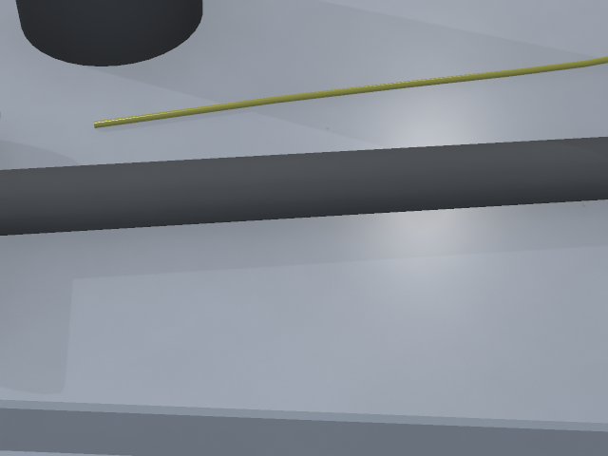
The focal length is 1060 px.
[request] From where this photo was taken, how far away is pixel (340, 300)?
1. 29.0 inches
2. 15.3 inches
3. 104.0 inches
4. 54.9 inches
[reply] 2
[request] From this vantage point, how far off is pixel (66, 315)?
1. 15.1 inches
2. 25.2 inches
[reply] 1
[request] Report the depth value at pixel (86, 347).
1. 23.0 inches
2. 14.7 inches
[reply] 2
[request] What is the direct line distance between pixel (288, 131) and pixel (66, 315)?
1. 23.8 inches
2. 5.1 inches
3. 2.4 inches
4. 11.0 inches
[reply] 2
